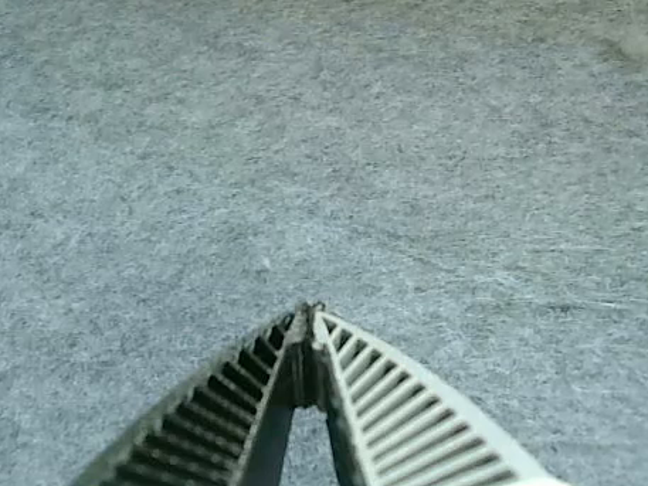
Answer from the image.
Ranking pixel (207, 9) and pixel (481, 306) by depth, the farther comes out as pixel (207, 9).
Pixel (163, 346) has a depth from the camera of 0.24 metres.
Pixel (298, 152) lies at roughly 0.30 metres from the camera.
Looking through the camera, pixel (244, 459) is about 0.09 metres away.
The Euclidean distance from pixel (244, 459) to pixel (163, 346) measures 0.16 metres.
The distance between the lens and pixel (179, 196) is 0.29 metres.
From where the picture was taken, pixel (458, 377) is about 0.21 metres away.
